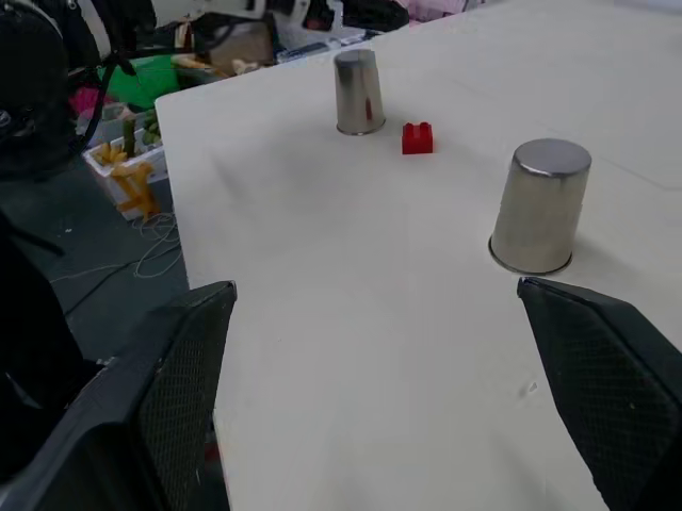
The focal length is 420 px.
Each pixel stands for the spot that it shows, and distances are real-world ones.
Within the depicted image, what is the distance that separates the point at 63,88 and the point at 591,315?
310mm

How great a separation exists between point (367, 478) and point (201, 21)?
1.116ft

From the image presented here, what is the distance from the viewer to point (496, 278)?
28.1cm

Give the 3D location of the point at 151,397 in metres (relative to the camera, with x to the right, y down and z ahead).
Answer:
(-0.027, 0.021, 0.061)

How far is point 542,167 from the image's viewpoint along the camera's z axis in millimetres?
246

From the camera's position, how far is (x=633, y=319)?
7.3 cm

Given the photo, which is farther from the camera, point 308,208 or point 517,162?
point 308,208

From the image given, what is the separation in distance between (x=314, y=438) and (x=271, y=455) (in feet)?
0.077

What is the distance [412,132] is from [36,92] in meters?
0.304

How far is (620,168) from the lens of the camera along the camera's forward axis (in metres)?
0.353

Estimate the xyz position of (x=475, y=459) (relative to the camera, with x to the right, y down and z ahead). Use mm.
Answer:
(64, 94, 191)

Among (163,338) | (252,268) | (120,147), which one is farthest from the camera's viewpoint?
(120,147)

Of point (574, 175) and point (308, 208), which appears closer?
point (574, 175)

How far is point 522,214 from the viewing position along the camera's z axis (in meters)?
0.265

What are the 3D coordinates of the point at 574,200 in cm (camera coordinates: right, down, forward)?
(14.2, -3.1, 24.8)

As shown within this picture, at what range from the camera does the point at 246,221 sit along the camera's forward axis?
370 mm

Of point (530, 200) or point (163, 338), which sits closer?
point (163, 338)

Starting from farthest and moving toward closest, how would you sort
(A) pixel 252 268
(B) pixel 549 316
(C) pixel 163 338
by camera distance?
(A) pixel 252 268 → (B) pixel 549 316 → (C) pixel 163 338

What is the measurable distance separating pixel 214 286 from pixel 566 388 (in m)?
0.079

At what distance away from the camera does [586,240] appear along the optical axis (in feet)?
0.968

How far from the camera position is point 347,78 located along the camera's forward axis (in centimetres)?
43.7

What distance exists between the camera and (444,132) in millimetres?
440

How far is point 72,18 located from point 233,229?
0.182m
